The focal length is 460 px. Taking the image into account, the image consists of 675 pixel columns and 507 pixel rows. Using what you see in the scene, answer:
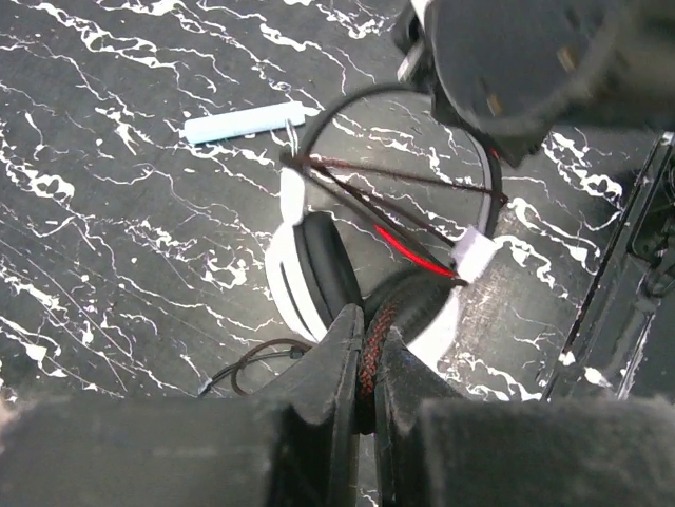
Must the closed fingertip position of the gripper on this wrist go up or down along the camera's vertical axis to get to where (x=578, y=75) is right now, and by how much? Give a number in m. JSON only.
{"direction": "up", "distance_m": 0.057}

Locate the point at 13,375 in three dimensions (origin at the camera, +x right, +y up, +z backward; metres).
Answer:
(-0.302, -0.114, -0.445)

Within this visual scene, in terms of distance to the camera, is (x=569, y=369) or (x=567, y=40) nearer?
(x=567, y=40)

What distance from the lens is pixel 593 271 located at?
1.456 ft

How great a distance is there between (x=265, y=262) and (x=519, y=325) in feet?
0.848

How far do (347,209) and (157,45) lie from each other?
0.262m

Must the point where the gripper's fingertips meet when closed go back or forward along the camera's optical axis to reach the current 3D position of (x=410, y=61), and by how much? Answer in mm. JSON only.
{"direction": "forward", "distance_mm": 49}

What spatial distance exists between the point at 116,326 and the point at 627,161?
1.782 ft

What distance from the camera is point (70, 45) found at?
48.9 centimetres

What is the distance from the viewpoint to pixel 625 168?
458 mm

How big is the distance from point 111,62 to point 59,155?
0.109 m

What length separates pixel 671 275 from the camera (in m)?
0.436

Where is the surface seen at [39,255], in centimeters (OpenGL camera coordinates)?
(-28.7, -0.2, -46.0)

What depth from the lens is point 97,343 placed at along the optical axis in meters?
0.447

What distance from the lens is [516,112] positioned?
0.350ft

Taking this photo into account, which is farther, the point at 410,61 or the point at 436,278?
the point at 436,278

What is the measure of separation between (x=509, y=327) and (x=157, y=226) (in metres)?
0.361

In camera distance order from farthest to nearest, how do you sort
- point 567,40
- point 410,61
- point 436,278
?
point 436,278, point 410,61, point 567,40

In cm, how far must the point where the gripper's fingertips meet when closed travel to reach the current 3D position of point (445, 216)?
32.8

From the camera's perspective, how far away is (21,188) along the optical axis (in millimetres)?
470

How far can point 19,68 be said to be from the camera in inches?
19.18

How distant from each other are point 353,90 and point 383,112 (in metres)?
0.038

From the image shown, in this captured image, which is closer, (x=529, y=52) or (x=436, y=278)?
(x=529, y=52)

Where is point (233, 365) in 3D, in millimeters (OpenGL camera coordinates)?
(-98, -107, -441)

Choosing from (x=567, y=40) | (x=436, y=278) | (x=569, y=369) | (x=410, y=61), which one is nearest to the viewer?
(x=567, y=40)

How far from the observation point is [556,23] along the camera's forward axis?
0.093m

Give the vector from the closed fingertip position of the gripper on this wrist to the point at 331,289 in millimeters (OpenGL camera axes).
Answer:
(-13, -5, -161)
